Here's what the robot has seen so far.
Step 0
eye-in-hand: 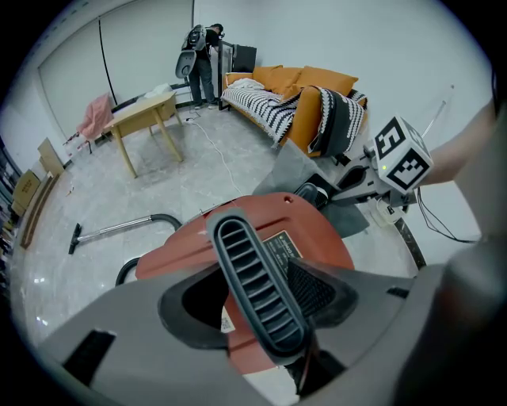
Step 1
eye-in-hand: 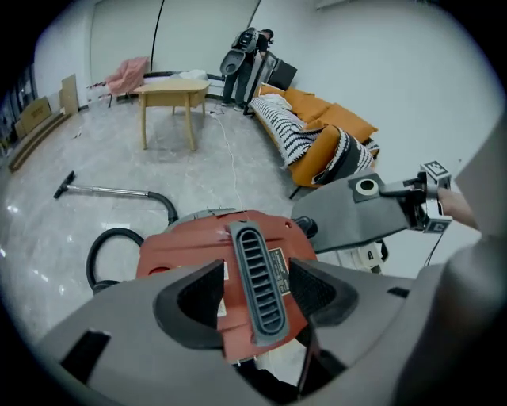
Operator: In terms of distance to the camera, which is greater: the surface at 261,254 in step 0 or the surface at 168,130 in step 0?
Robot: The surface at 168,130 in step 0
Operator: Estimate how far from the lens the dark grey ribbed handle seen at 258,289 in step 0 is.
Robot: Approx. 67 mm
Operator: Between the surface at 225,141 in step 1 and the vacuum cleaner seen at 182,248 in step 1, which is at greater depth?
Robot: The surface at 225,141 in step 1
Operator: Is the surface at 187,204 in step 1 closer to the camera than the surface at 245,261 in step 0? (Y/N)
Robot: N
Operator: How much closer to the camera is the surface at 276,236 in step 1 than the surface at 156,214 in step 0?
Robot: 372 mm
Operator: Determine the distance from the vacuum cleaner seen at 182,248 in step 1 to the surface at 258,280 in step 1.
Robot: Approx. 94 mm
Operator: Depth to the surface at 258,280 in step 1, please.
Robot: Approx. 103 mm
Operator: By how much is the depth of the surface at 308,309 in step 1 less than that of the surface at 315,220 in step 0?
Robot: 61 mm
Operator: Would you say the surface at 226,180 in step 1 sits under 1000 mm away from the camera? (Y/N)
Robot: Y
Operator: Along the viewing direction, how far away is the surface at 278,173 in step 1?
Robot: Approx. 1042 mm
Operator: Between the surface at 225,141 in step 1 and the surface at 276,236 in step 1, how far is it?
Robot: Approx. 1162 mm
